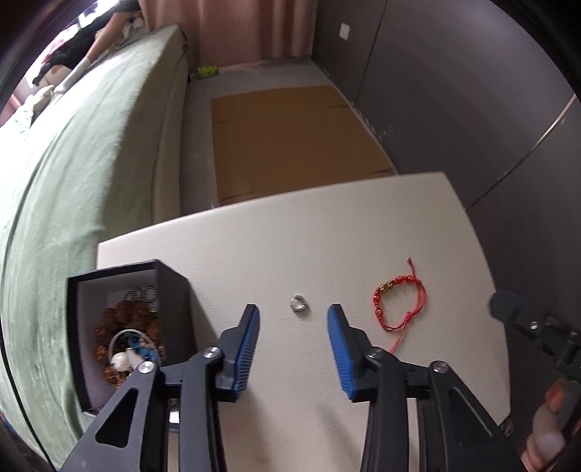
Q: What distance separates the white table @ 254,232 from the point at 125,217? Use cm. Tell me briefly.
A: 22.9cm
